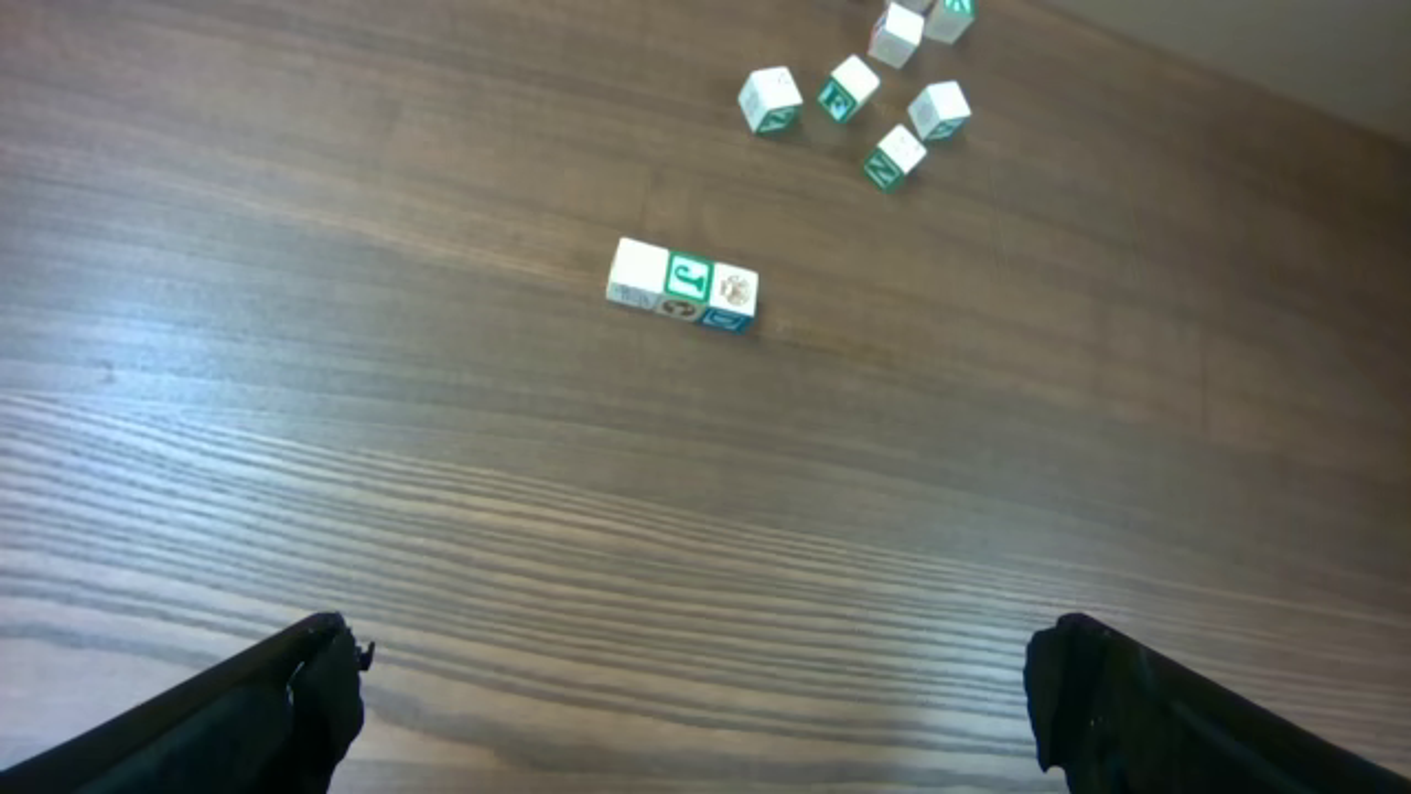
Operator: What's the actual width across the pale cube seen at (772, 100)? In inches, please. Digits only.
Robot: 1.6
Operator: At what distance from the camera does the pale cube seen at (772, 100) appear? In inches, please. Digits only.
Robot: 19.6
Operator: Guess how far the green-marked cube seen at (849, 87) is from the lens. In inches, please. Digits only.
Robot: 20.6
